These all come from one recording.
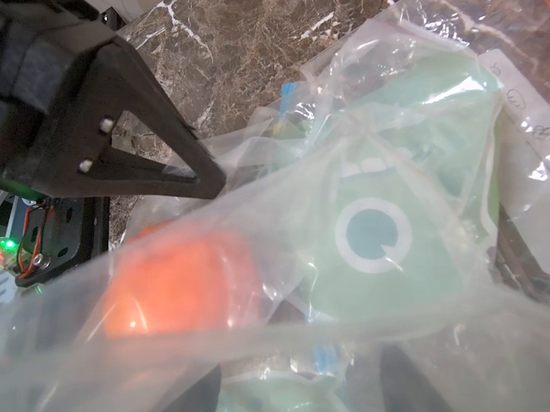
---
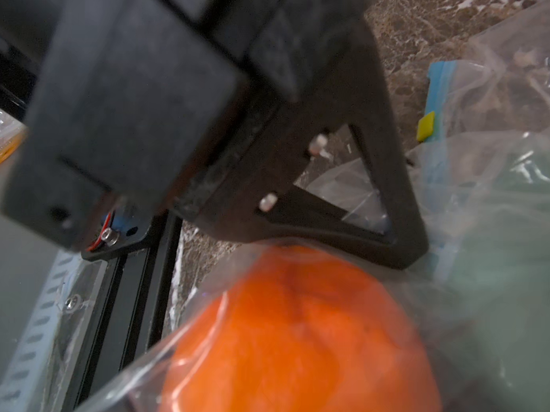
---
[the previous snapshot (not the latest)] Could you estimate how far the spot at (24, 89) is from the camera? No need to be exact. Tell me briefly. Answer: The depth is 9 cm.
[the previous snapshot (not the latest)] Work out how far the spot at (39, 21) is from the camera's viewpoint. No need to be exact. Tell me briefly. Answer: Approximately 9 cm.
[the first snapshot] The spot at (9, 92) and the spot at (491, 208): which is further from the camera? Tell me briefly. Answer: The spot at (491, 208) is farther.
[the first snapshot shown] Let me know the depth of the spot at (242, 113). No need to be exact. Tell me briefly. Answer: I'd say 24 cm.
